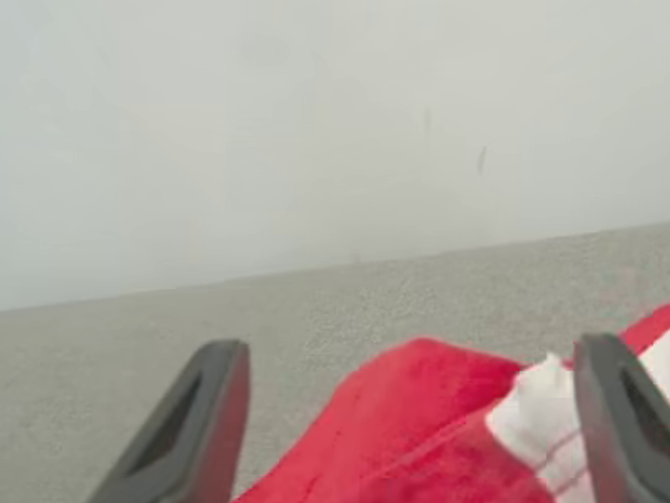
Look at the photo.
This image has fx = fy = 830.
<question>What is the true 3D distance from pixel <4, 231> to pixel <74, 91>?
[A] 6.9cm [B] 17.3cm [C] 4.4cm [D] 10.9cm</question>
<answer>[B] 17.3cm</answer>
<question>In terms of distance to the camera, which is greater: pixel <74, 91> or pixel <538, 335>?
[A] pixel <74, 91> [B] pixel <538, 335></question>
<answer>[A] pixel <74, 91></answer>
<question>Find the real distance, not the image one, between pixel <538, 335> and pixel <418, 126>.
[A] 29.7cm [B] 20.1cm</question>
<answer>[A] 29.7cm</answer>
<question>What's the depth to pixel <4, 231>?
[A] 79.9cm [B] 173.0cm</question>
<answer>[A] 79.9cm</answer>
